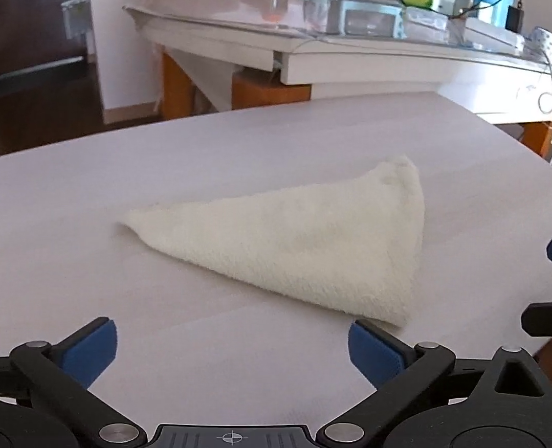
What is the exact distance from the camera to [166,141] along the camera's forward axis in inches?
14.56

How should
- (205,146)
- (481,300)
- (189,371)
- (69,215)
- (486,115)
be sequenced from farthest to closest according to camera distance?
(486,115)
(205,146)
(69,215)
(481,300)
(189,371)

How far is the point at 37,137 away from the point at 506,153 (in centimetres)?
201.3

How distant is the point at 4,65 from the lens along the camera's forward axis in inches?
96.12

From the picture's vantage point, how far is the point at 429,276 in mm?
246

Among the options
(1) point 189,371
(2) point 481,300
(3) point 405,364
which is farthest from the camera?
(2) point 481,300

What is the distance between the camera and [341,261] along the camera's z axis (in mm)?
230

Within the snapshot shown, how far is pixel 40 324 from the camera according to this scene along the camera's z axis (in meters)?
0.19

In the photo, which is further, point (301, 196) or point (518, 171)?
point (518, 171)

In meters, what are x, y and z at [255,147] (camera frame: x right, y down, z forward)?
(-0.019, -0.075, 0.370)

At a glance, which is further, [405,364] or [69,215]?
[69,215]

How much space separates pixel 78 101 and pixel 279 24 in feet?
6.74

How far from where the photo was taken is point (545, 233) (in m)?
0.30

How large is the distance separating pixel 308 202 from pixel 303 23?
0.32 meters

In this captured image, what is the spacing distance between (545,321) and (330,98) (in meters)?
0.40

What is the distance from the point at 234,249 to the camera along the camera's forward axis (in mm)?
246

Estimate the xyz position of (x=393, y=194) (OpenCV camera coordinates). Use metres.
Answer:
(0.096, -0.024, 0.301)

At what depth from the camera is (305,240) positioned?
24.8 centimetres

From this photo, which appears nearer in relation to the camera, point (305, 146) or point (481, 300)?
point (481, 300)

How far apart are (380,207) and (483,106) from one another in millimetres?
535

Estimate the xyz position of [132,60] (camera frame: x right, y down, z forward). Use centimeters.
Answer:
(-67.7, -80.0, 164.2)

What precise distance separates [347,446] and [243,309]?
16.0cm

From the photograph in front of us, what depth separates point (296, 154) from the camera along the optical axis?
36.5cm
